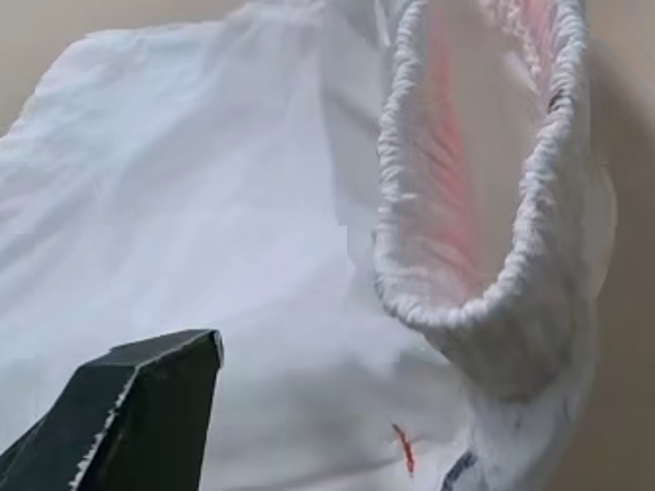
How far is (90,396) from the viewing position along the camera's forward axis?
72mm

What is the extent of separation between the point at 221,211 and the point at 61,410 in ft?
0.65

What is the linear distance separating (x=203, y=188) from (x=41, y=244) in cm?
6.3

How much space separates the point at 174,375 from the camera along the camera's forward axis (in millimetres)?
82

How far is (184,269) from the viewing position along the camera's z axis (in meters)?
0.25

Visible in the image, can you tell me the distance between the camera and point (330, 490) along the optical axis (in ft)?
0.53

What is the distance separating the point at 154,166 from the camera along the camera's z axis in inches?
11.58

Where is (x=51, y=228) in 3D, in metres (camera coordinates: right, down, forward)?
(-0.099, -0.005, 0.292)

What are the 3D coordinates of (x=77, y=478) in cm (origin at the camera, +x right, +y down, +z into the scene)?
(-2.0, 1.9, 6.2)

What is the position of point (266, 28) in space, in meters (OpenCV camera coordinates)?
(-0.023, -0.086, 0.317)

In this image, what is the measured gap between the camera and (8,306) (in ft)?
0.88

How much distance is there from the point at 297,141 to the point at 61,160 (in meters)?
0.10

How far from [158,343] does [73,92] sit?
0.28 meters

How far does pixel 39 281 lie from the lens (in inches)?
10.77

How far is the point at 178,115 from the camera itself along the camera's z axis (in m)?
0.31

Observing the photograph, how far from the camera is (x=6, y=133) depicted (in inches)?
13.87
